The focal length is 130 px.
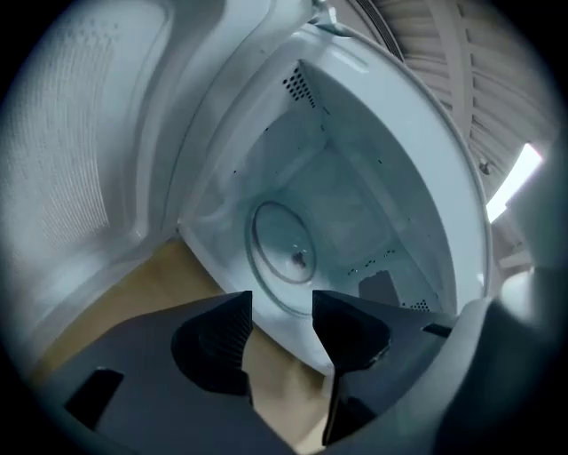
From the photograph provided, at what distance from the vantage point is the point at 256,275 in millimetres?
174

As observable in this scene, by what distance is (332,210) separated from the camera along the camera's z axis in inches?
12.80

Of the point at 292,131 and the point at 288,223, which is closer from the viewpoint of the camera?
the point at 292,131

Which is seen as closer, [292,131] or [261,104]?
[261,104]

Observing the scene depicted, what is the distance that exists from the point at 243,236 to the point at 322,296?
0.145m

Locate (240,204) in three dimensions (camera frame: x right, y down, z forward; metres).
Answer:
(-0.071, -0.035, 0.205)

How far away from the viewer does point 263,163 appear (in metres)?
0.190

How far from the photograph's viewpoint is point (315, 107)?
0.100 meters

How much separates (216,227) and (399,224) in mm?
322

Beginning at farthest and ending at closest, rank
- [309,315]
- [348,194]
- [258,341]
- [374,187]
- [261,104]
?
1. [348,194]
2. [374,187]
3. [309,315]
4. [258,341]
5. [261,104]

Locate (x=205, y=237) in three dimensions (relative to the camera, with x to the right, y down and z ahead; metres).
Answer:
(-0.096, 0.013, 0.148)

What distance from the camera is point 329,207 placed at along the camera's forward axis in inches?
12.81

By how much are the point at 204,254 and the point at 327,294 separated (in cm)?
13.9

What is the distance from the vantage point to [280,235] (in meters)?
0.262

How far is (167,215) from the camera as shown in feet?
0.315

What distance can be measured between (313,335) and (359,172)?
30.8 cm

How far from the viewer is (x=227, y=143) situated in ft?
0.256
